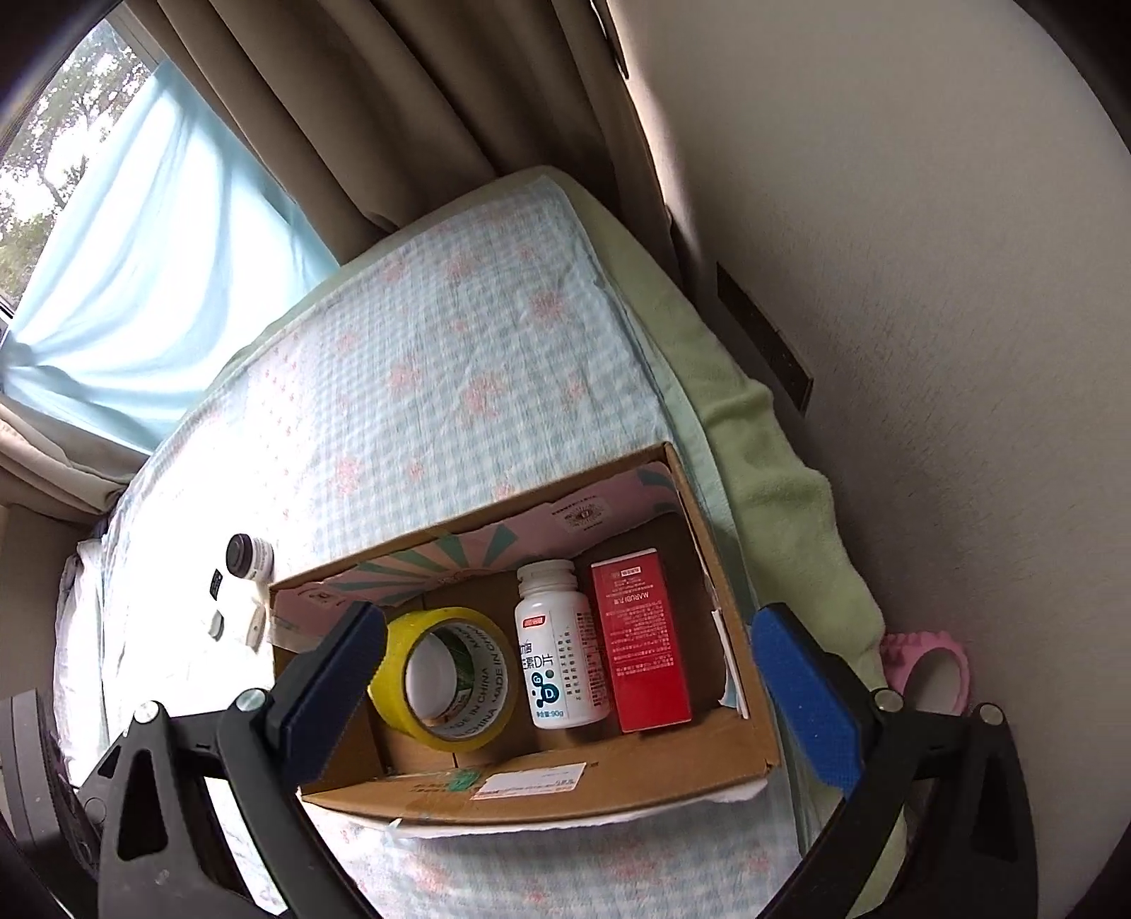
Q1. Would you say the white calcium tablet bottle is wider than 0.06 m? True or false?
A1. False.

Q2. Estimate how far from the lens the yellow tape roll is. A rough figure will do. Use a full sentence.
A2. The camera depth at the yellow tape roll is 0.25 m.

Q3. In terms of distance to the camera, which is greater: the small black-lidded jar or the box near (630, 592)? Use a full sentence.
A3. Between the box near (630, 592) and the small black-lidded jar, the one that lies farther from the camera is the small black-lidded jar.

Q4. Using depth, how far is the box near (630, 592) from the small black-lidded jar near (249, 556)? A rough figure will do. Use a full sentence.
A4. The box near (630, 592) and the small black-lidded jar near (249, 556) are 0.39 m apart.

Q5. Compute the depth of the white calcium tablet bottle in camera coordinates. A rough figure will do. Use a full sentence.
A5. In this image, the depth of the white calcium tablet bottle is roughly 0.22 m.

